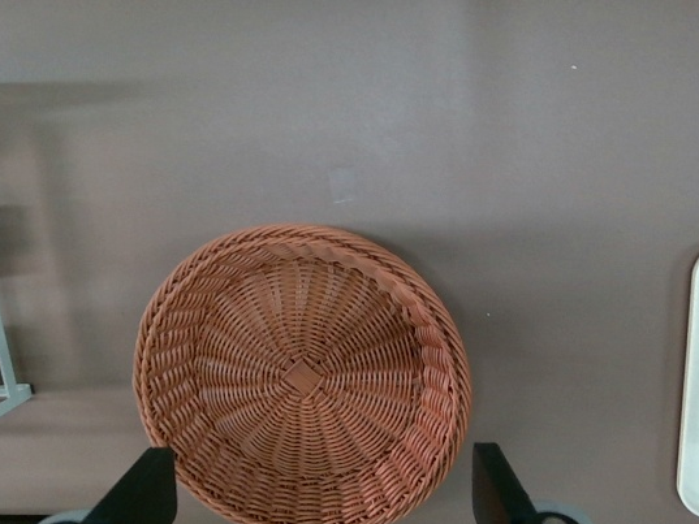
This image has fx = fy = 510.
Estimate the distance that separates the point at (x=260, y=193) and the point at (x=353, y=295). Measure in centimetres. Approximately 12.7 centimetres.
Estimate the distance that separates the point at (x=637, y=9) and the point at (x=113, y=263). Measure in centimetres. Approximately 51.5 centimetres.
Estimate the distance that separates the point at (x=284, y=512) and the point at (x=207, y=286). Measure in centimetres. Approximately 22.5 centimetres.
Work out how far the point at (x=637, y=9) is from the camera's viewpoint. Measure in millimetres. 405 millimetres or so.
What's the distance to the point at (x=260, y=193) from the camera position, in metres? I'd estimate 0.467 metres.
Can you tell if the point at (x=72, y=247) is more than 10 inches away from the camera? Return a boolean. True
